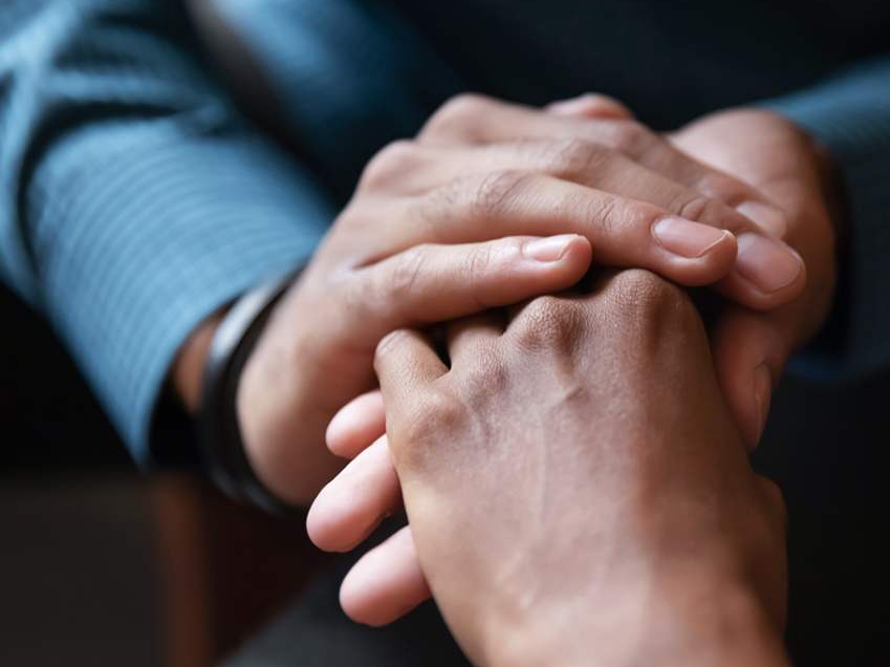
> How far is the metal bangle from me, looking through this camera? Round it. Reply in plain English.
From the viewpoint of this photo, the metal bangle is 9 inches away.
